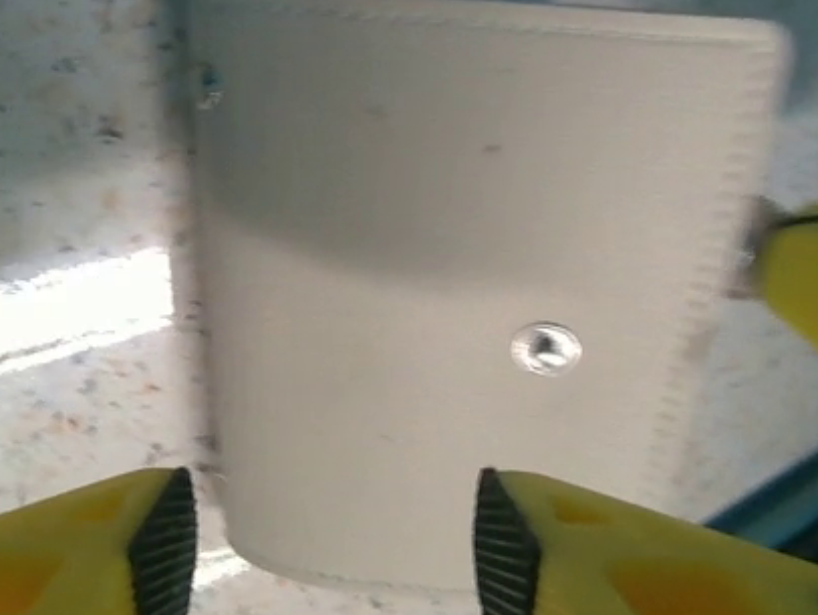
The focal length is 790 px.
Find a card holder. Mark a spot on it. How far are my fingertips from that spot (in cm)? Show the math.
Where the fingertips would meet: pixel (334, 509), depth: about 9.3 cm
Card holder: pixel (474, 190), depth: about 11.3 cm
Ahead = object depth - fingertip depth = 11.3 - 9.3 = 2.0 cm
Right of the fingertips: about 2.0 cm
Down from the fingertips: about -3.9 cm
Total distance = sqrt(ahead^2 + right^2 + down^2) = sqrt(2.0^2 + 2.0^2 + (-3.9)^2) = 4.8 cm
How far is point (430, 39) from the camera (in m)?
0.107
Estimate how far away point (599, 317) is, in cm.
11.9
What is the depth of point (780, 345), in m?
0.264
